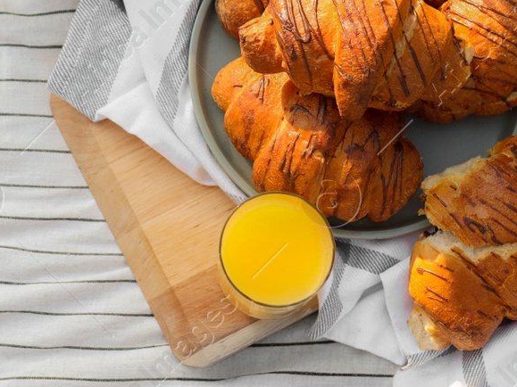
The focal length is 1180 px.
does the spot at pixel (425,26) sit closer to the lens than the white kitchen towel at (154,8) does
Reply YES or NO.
YES.

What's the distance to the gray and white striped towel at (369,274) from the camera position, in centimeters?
Roughly 73.3 cm.

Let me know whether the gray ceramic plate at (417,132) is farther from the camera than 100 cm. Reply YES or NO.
NO.

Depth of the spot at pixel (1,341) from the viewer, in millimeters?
Roughly 769 mm.

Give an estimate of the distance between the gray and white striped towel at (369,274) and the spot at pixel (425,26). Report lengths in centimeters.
Roughly 17.7 cm.

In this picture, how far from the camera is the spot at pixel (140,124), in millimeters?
Roughly 751 mm.

